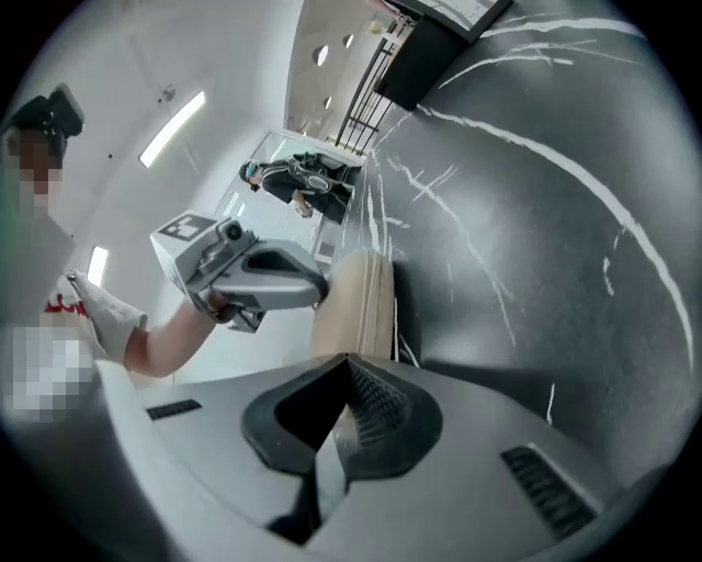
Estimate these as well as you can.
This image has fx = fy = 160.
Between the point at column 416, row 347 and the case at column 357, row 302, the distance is 2.1 inches.
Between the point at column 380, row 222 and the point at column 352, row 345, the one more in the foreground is the point at column 352, row 345.
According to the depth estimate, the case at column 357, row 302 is 5.0 inches from the camera.
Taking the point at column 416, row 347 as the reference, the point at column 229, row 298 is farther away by 1.6 inches.
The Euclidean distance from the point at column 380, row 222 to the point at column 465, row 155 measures 5.5 inches.
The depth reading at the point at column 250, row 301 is 5.3 inches.
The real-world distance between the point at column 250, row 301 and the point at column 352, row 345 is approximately 3.8 inches.
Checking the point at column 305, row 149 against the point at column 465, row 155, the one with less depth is the point at column 465, row 155.
